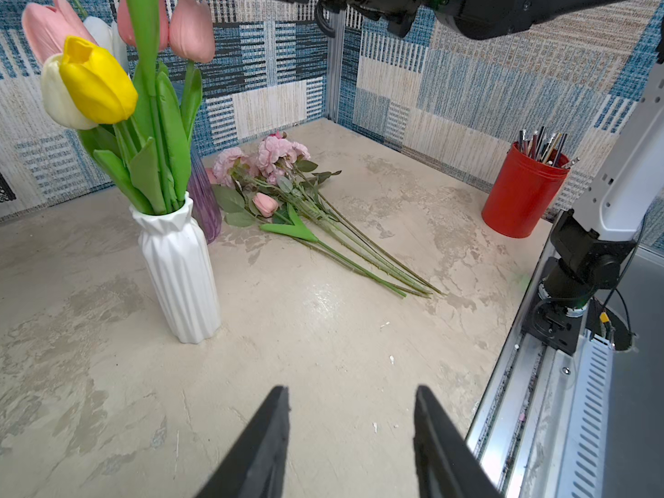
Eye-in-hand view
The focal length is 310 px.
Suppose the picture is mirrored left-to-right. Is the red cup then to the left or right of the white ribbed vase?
left
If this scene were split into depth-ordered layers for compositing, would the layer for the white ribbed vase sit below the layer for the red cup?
no
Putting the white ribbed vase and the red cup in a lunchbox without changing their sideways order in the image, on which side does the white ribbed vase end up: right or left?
left
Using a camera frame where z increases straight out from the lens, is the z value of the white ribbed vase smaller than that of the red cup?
yes
